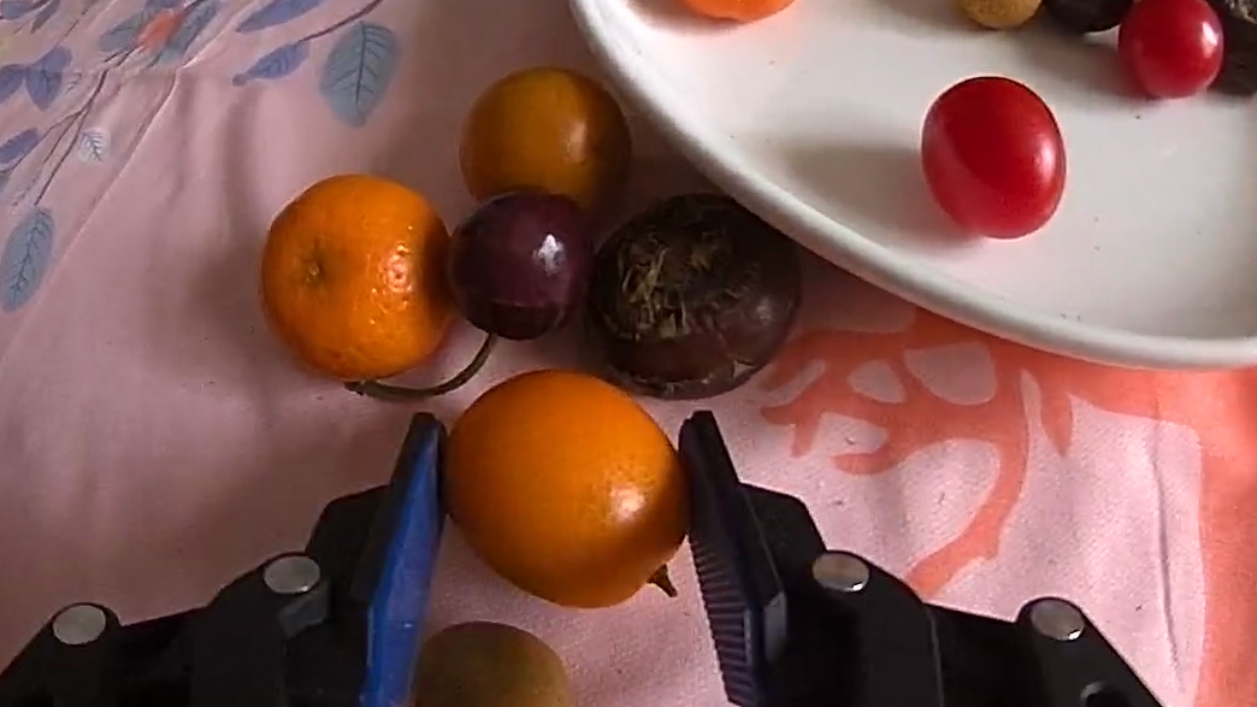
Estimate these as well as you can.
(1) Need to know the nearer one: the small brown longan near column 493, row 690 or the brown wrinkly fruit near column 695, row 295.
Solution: That would be the small brown longan.
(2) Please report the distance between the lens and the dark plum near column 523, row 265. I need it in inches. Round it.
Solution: 5 inches.
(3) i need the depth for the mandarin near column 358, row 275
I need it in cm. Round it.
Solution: Roughly 13 centimeters from the viewpoint.
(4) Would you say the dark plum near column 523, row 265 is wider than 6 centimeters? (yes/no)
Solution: no
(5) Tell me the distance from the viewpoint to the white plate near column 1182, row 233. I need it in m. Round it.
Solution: It's 0.13 meters away.
